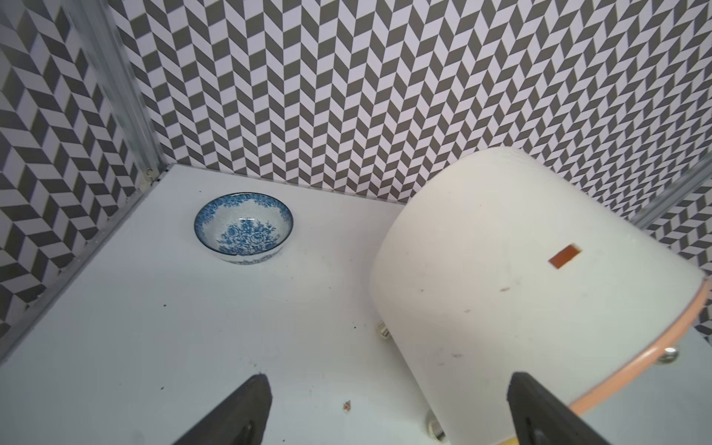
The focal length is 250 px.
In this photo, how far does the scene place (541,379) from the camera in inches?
5.29

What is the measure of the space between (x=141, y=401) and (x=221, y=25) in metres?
0.46

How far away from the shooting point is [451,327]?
0.17 metres

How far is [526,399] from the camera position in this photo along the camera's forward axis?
7.9 centimetres

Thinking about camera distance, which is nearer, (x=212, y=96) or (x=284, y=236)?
(x=284, y=236)

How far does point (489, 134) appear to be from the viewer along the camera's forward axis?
0.51 metres

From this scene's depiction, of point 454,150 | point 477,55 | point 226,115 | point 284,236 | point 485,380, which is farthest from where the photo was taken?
point 454,150

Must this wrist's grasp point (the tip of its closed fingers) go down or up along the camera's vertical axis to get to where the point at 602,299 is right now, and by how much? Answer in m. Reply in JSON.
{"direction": "up", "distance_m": 0.019}

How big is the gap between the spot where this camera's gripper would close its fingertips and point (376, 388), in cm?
23.9

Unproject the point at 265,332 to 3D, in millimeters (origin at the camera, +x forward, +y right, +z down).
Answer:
(312, -140, 112)

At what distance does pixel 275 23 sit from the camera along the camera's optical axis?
14.52 inches

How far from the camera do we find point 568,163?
57.2 centimetres

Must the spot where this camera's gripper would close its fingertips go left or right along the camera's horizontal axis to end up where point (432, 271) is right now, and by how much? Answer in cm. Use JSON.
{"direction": "right", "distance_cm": 4.1}

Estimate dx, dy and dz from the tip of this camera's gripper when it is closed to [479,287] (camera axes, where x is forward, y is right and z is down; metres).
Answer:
(0.067, 0.066, -0.020)

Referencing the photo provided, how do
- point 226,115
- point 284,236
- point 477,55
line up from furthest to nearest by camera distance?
point 226,115
point 477,55
point 284,236

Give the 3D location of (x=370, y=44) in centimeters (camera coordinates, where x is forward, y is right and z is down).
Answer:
(39.2, -0.9, -28.6)

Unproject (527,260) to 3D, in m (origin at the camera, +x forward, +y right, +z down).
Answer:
(0.156, 0.094, 0.013)

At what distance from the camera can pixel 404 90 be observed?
0.44m

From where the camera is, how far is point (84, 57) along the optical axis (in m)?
0.34

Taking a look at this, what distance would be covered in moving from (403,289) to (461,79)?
1.310 feet

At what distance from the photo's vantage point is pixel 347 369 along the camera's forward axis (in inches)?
12.12

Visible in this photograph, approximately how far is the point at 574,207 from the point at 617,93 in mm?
492

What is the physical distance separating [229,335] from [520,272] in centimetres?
31.8

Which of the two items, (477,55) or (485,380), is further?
(477,55)

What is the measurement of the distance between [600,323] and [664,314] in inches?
1.38

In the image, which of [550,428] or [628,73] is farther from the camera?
[628,73]

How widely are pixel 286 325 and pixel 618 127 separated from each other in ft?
2.40
